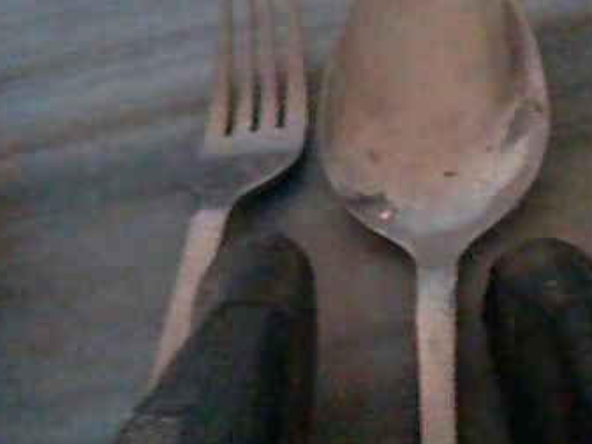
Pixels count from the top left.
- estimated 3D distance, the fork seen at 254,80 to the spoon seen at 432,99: 0.043 metres
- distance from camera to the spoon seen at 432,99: 0.127 metres
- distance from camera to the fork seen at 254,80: 0.153 metres
